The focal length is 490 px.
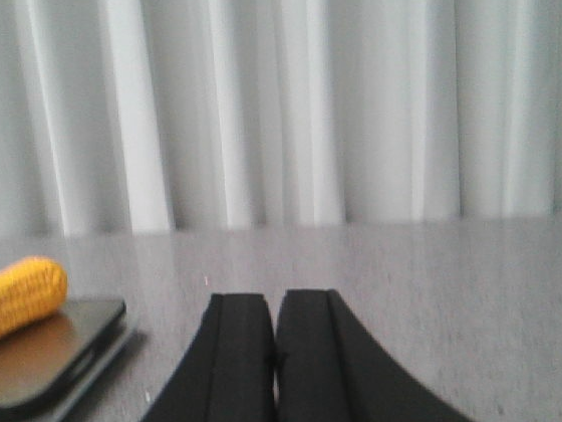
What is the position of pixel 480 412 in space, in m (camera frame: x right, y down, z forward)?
(0.120, 0.121, 0.309)

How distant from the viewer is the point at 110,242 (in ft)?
2.33

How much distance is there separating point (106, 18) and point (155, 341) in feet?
1.63

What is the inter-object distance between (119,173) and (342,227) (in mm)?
355

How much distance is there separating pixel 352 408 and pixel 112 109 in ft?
2.42

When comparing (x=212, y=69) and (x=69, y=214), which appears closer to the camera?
(x=212, y=69)

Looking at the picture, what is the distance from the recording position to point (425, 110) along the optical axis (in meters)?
0.68

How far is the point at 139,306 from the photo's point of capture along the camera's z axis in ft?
1.59

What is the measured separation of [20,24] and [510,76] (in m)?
0.70

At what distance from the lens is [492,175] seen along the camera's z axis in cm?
70.9

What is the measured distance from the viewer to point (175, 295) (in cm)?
50.6

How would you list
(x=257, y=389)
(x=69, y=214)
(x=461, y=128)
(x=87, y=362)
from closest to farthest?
(x=257, y=389)
(x=87, y=362)
(x=461, y=128)
(x=69, y=214)

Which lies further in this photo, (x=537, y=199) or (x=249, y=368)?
(x=537, y=199)

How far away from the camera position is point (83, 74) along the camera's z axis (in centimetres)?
71.8

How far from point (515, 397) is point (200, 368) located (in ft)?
0.99

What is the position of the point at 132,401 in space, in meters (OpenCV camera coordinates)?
(-0.100, 0.128, 0.336)

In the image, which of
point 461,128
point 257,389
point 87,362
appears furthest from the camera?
point 461,128

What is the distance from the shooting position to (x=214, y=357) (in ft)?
0.27

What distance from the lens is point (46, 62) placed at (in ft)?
2.27

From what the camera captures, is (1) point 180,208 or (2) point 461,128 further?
(1) point 180,208

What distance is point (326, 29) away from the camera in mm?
664

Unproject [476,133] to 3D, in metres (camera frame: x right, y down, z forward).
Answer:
(0.270, -0.108, 0.697)

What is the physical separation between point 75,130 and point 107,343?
0.46m
